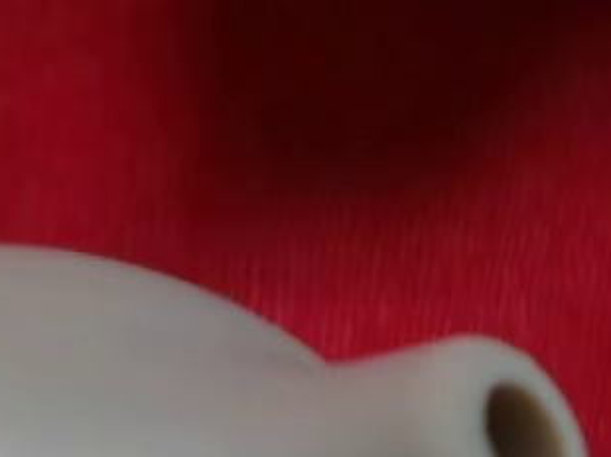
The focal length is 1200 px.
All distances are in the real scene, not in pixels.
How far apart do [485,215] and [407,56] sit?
36 mm

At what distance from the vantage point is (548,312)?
0.802 feet

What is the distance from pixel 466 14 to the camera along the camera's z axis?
9.18 inches

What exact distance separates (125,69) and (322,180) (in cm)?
4.3

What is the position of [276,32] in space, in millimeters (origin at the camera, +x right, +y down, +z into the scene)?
(-5, -37, 231)

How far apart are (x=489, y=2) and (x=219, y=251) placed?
7.1 centimetres

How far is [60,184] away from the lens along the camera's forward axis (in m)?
0.234

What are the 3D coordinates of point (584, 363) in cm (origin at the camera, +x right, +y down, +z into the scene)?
(5.8, 2.8, 24.7)

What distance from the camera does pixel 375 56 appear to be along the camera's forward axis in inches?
9.19

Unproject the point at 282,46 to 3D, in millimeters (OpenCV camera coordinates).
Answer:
(-4, -35, 232)

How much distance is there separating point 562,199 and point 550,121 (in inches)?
0.63

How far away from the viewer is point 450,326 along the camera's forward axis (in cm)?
24.4

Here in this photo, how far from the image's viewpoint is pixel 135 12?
0.229 meters

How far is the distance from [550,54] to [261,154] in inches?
2.36

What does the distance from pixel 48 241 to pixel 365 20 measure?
75 millimetres

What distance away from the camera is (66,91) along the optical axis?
231 mm

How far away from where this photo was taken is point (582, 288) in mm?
244

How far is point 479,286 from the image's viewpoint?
0.796 feet
